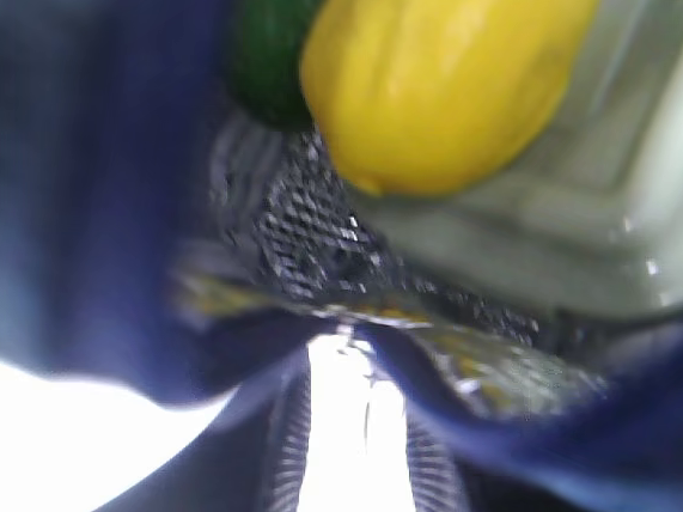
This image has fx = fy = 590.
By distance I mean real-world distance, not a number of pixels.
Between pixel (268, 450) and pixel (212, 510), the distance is 1.5 cm.
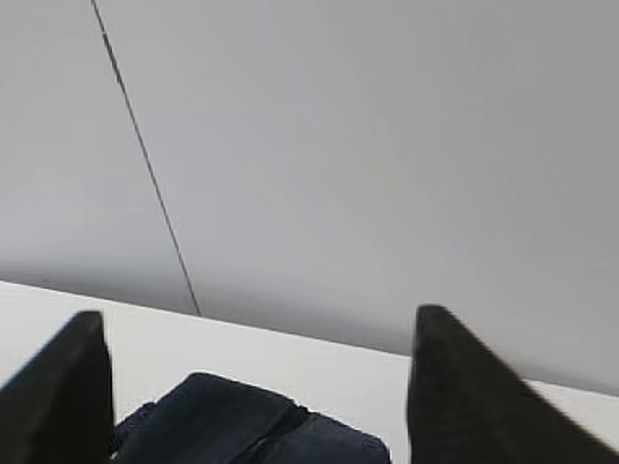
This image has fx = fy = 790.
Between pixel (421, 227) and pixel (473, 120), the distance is 10.7 cm.
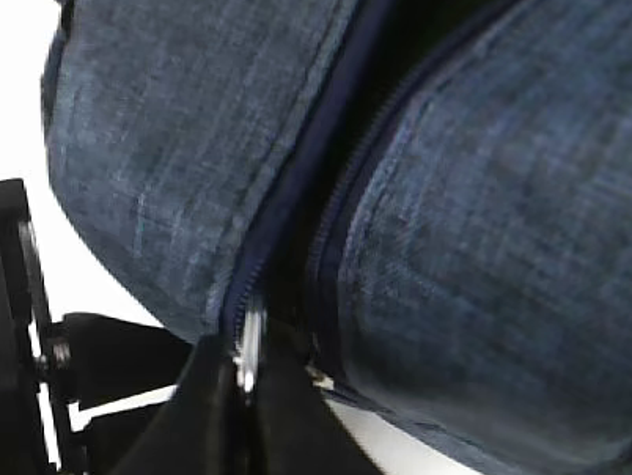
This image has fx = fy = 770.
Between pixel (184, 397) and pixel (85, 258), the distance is 29.9 cm.
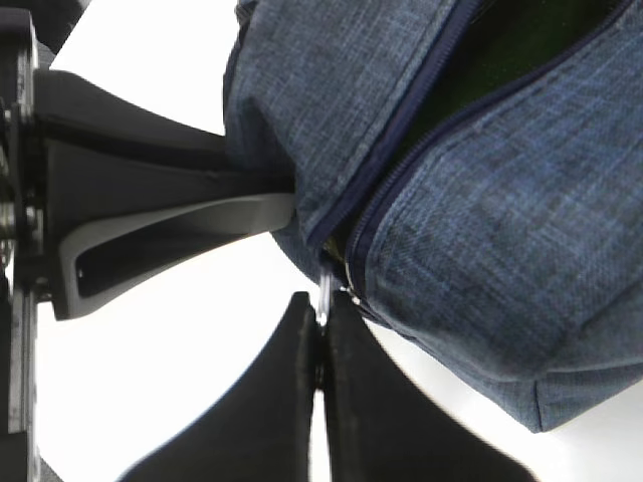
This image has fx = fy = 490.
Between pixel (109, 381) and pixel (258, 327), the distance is 14.2 cm.
